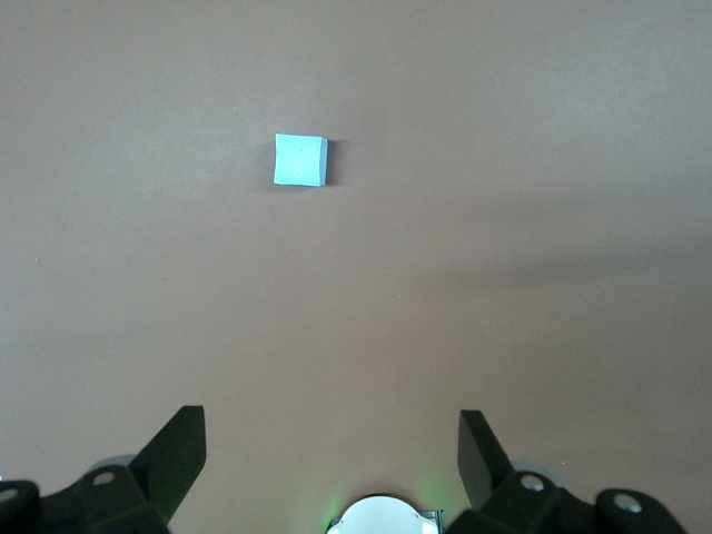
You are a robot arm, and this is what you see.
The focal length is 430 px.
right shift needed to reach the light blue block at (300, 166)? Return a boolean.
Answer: false
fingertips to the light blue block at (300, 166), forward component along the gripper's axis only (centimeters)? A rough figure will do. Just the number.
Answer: 39
